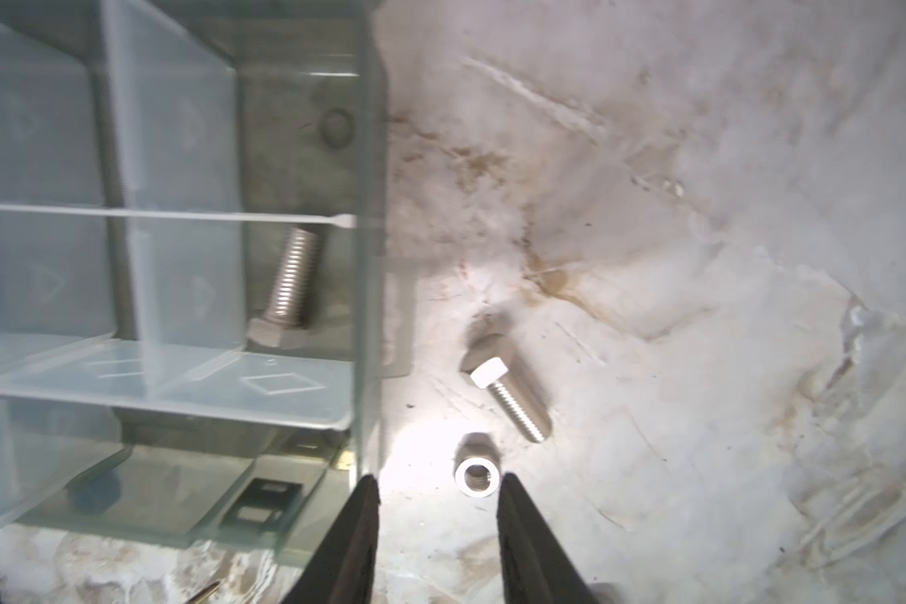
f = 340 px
Question: Estimate the left/right move needed to align the gripper with the silver bolt at (484, 368).
Options: right by 2.0 centimetres | left by 2.0 centimetres
Answer: right by 2.0 centimetres

